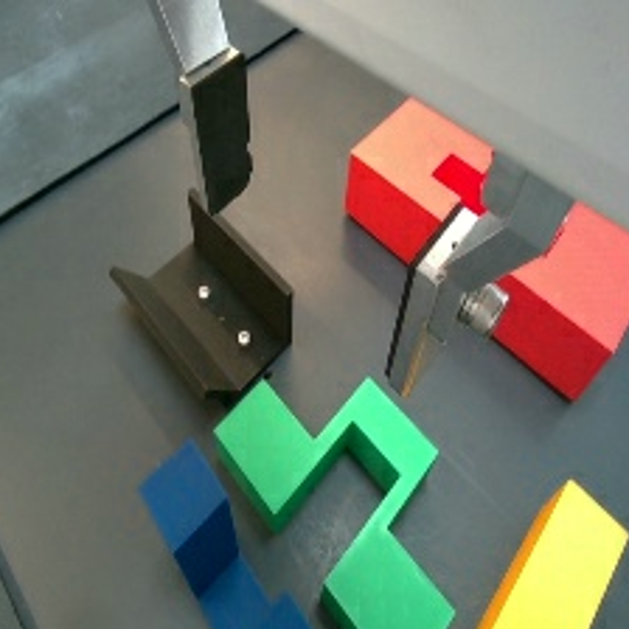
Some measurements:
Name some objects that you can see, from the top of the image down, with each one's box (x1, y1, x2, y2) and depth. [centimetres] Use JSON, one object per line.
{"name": "red block", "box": [345, 101, 491, 264], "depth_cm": 36.8}
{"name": "black metal bracket", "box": [110, 191, 292, 402], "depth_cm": 36.4}

